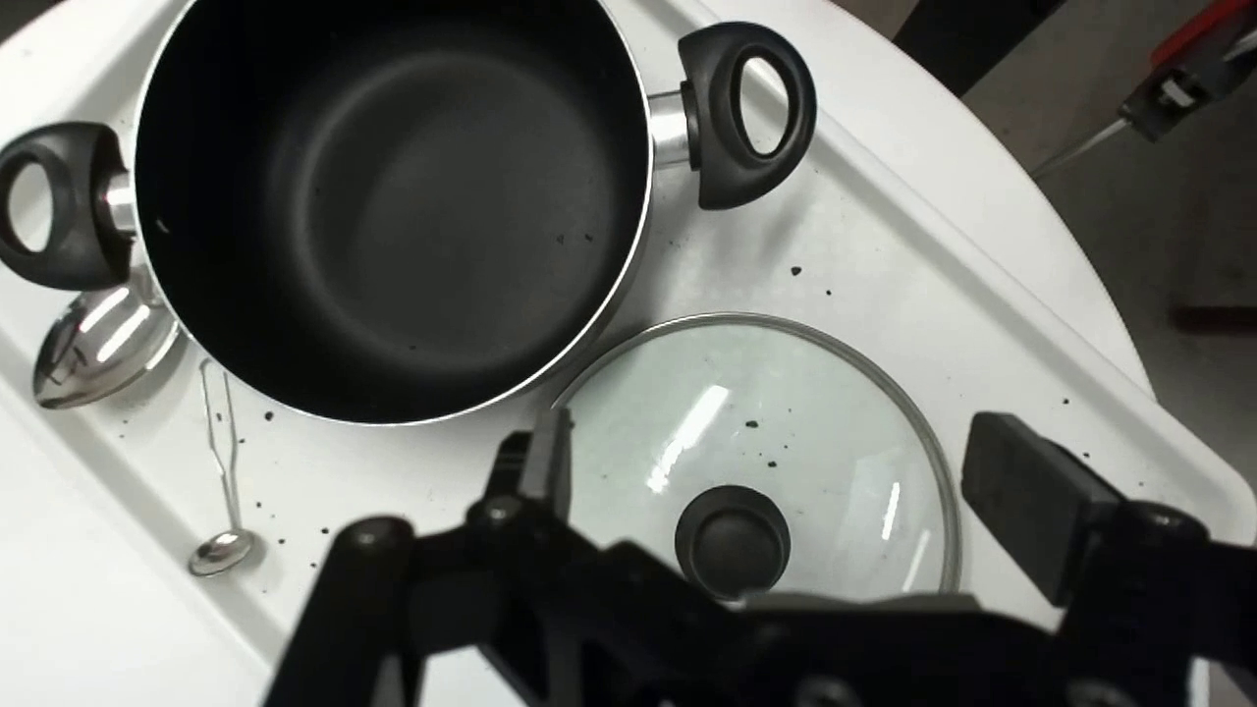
> If the robot visits the round black knob at (x=731, y=526) first and then the pot handle at (x=72, y=148), which way does it travel between them, left or right?
left
> If this photo were mirrored horizontally, which would appear on the left, the lid at (x=761, y=467) or the pot handle at (x=72, y=148)?
the lid
> For a loop over y counting down from height-1 in top-left-origin pixel coordinates, which is reached first, the lid at (x=761, y=467) or the pot handle at (x=72, y=148)?
the lid
